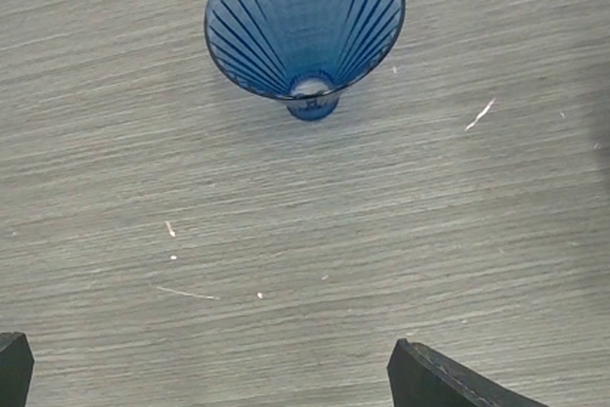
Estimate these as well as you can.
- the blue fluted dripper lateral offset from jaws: right 5.1 centimetres
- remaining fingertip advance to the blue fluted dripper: 24.0 centimetres
